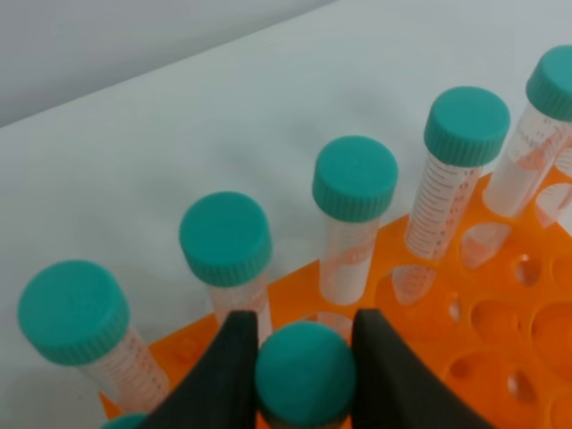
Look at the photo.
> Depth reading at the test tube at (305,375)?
The depth is 4.0in.
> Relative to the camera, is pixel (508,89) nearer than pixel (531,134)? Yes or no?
No
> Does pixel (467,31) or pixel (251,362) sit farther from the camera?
Pixel (467,31) is further away.
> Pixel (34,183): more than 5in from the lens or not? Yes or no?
Yes
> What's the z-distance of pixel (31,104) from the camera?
I'd estimate 12.8in.
